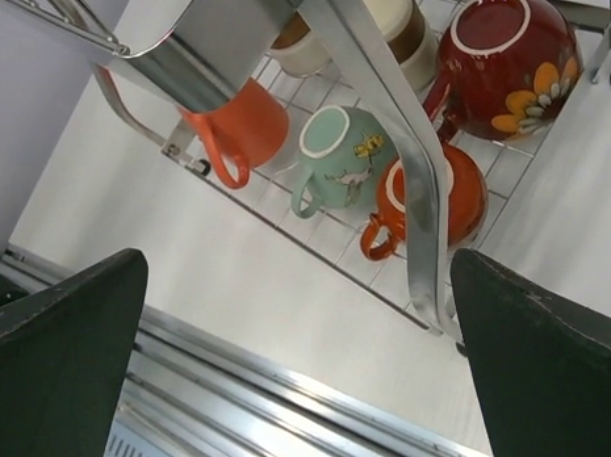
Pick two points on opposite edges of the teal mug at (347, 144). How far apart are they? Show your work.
Physical span ≈ 8.6 cm
Edges: (340, 207), (352, 108)
Span in the image = √((352 − 340)² + (207 − 108)²) = 100 px
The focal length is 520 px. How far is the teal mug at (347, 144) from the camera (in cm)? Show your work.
Distance = focal length × physical span / span in the image = 520 × 8.6 / 100 = 44.7 cm
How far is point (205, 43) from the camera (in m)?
0.137
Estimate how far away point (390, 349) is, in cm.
44.4
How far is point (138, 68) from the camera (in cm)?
14.0
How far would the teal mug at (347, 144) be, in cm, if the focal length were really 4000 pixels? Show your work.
Distance = focal length × physical span / span in the image = 4000 × 8.6 / 100 = 344.0 cm
